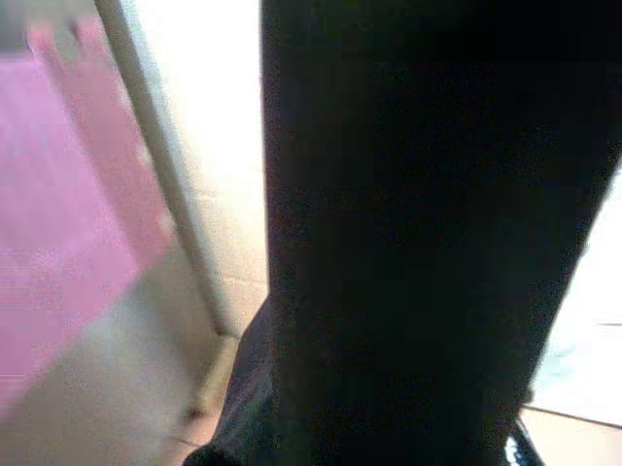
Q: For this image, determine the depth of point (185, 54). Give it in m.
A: 0.672 m
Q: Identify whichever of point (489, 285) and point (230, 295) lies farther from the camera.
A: point (230, 295)
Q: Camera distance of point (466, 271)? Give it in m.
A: 0.064 m
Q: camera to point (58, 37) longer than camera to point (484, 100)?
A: yes
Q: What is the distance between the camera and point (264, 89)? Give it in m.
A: 0.062 m
